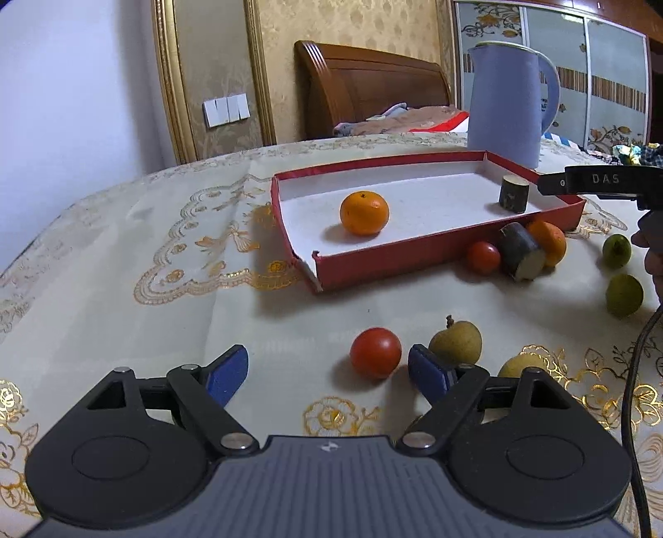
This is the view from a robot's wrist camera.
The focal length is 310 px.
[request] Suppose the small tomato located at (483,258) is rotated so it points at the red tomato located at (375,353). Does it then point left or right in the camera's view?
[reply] left
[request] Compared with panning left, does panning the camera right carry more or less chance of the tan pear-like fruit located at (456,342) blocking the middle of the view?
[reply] more
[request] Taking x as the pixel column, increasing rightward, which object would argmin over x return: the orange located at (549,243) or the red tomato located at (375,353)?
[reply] the red tomato
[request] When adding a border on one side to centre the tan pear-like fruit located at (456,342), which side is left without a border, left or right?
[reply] left
